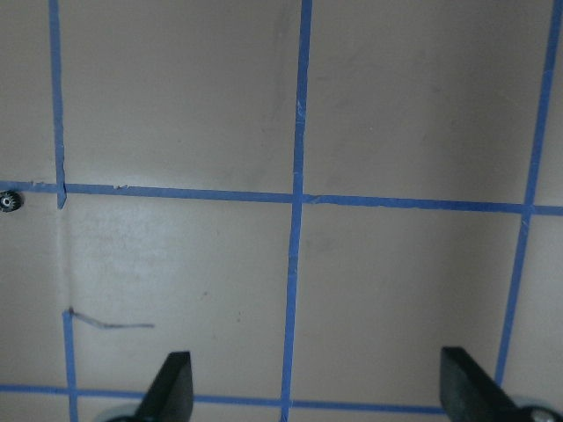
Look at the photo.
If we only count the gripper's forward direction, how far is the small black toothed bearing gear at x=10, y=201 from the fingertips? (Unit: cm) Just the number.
26.6
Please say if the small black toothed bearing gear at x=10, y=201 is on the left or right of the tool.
left
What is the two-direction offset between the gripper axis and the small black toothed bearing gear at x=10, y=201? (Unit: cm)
29.4 to the left, then 3.8 up
